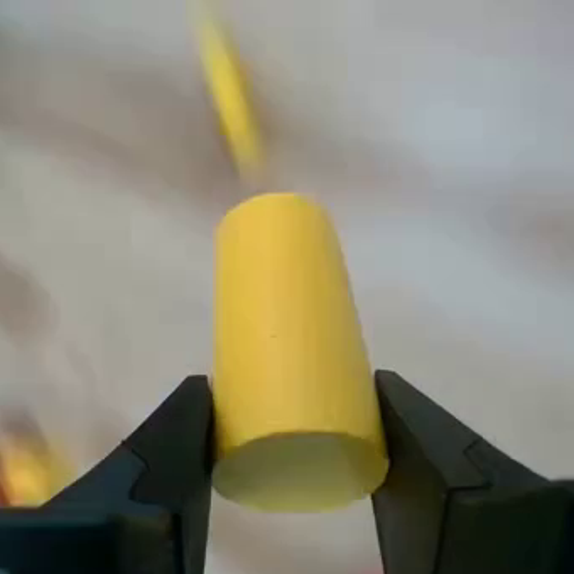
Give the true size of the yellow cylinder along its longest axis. Lengthwise, the yellow cylinder comes in at around 2.7 inches.
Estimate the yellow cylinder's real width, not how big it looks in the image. Side to side, the width of the yellow cylinder is about 1.1 inches.
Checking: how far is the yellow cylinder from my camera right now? The depth of the yellow cylinder is 3.5 inches.
